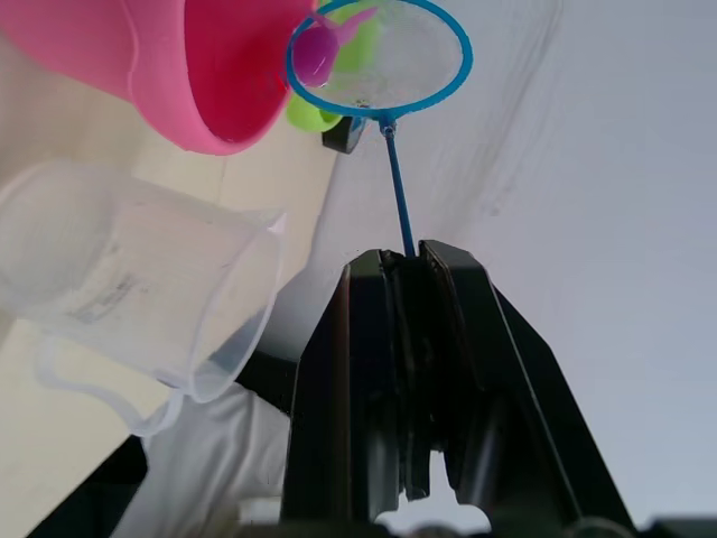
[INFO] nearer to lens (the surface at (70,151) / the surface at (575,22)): The surface at (70,151).
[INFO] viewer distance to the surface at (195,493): 716 millimeters.
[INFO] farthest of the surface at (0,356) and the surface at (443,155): The surface at (443,155).
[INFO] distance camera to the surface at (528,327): 67 millimeters.
